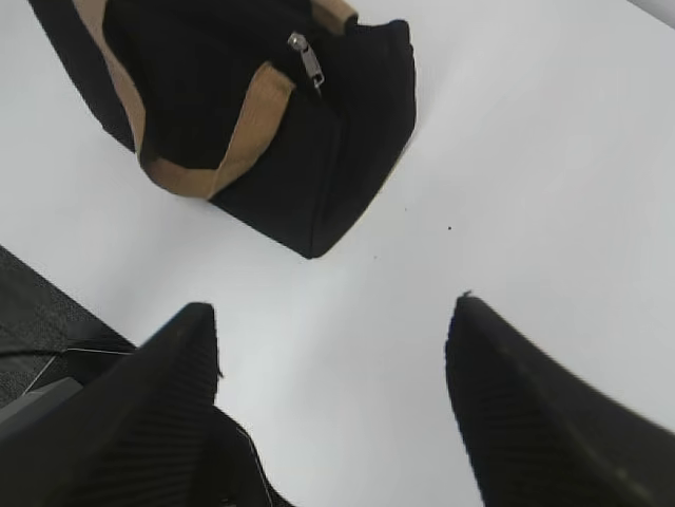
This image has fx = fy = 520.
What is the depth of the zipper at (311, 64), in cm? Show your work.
True size ≈ 3.3 cm
Edge pixels: (292, 33), (322, 83)
Apparent size = √((322 - 292)² + (83 - 33)²) = 58 px
Depth = focal length × true size / apparent size = 520 × 3.3 / 58 = 29.6 cm
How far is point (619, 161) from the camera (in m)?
0.475
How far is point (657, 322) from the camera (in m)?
0.443
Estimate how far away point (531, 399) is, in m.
0.079
